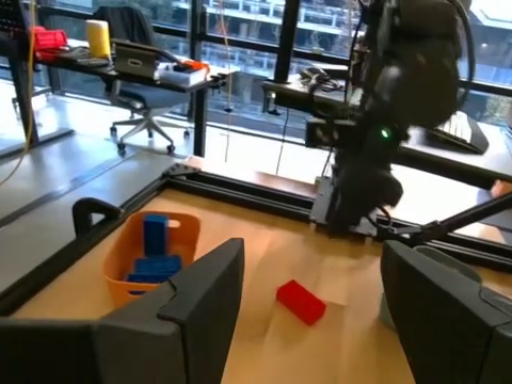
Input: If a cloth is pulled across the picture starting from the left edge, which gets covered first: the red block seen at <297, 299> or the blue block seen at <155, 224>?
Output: the blue block
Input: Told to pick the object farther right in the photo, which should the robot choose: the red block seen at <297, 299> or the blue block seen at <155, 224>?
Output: the red block
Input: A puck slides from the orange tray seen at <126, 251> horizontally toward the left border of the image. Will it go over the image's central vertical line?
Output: no
